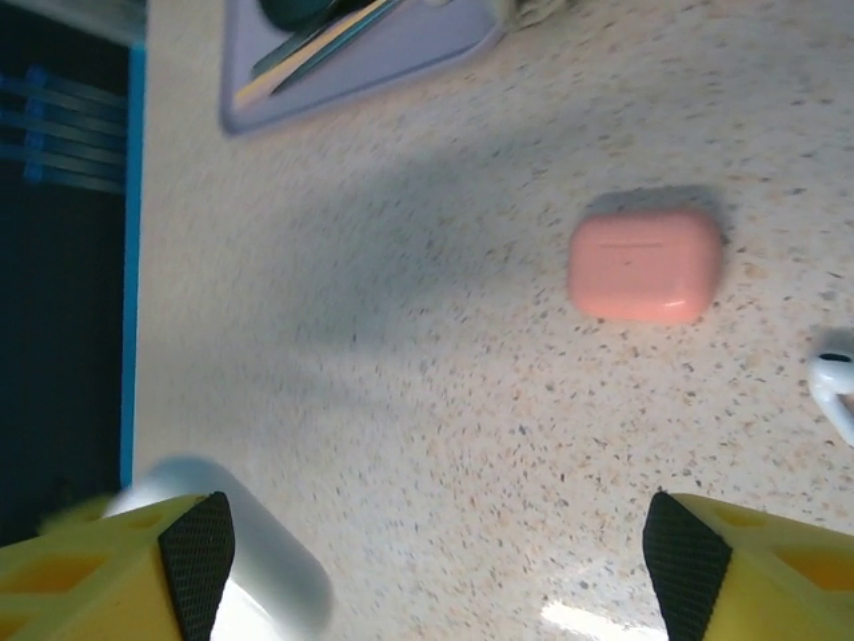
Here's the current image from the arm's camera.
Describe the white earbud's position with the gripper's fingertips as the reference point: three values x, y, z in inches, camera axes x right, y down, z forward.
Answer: (5.1, -0.8, 2.9)
